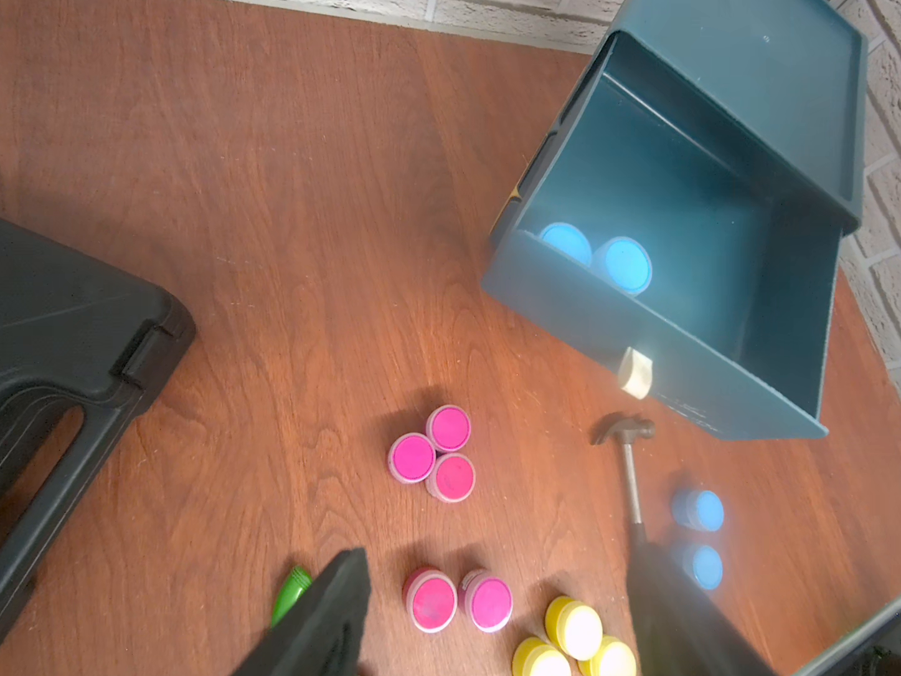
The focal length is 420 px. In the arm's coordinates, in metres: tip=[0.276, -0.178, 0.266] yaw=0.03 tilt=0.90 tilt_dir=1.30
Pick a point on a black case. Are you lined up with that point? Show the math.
Black case: at (10, 358)
Where the gripper would land if lowered vertically: (385, 516)
Error right in the image: about -0.209 m
Error up in the image: about 0.077 m
Image right, in the arm's axes = (cos(yaw), sin(yaw)) = (cos(0.03), sin(0.03)) = (1.000, 0.030)
Image up, in the arm's axes = (-sin(yaw), cos(yaw)) = (-0.030, 1.000)
Move = error right * image right + error up * image up = -0.209 * (1.000, 0.030) + 0.077 * (-0.030, 1.000) = (-0.211, 0.071) m
New position = tip + move = (0.276, -0.178) + (-0.211, 0.071) = (0.065, -0.107) m
Length of the move = sqrt((-0.211)^2 + 0.071^2) = 0.223 m
Lined up (within 0.02 m)? 0.223 >= 0.02, so no
